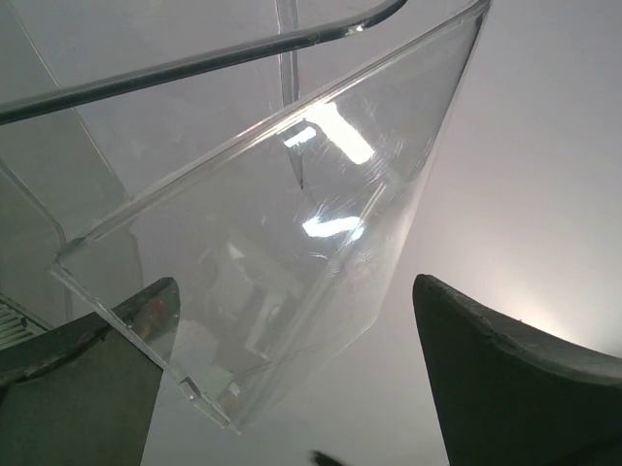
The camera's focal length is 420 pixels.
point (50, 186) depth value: 29.6 cm
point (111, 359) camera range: 9.6 cm
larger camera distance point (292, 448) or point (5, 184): Point (292, 448)
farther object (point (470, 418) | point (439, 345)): Point (439, 345)
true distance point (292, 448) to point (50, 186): 50.4 cm
